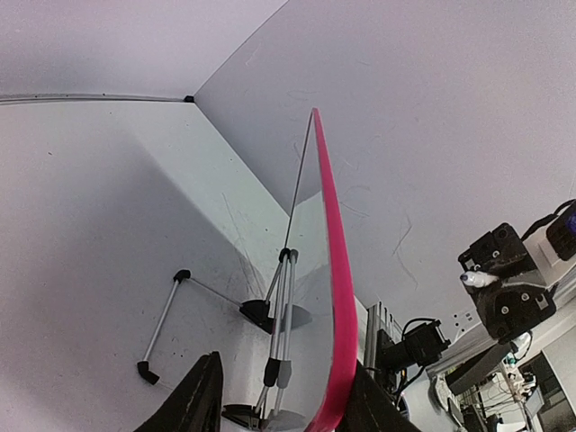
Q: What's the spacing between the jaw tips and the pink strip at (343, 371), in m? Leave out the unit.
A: 0.028
